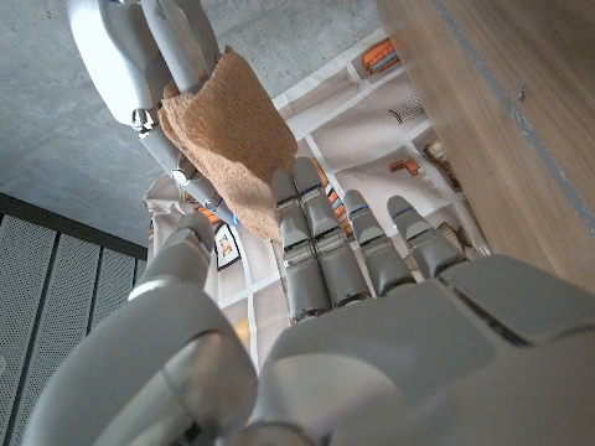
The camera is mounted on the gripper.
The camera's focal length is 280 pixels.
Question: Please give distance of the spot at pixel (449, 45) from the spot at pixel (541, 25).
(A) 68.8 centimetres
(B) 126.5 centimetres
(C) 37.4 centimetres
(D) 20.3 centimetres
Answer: D

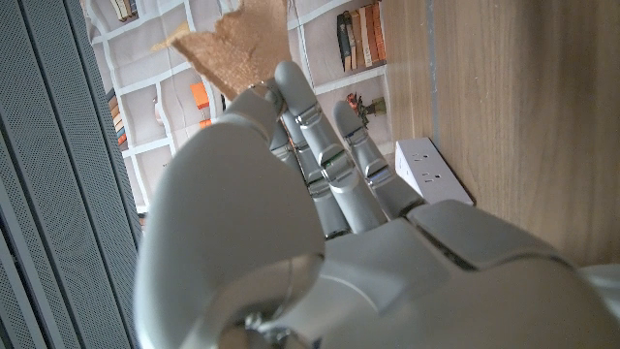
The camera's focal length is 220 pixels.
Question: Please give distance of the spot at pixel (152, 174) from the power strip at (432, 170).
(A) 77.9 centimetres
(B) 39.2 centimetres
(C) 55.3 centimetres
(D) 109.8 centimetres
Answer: A

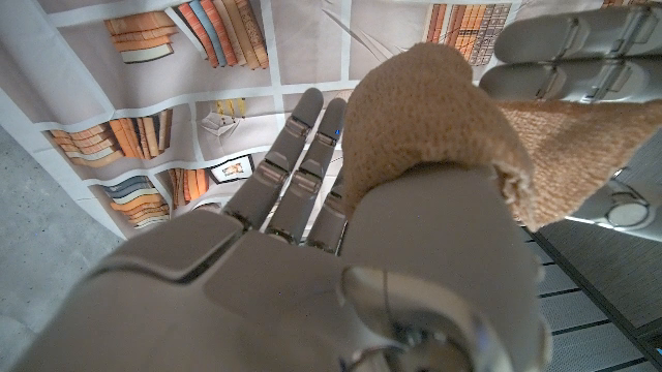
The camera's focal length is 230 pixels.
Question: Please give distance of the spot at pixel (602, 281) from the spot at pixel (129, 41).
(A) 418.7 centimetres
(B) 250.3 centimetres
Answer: B

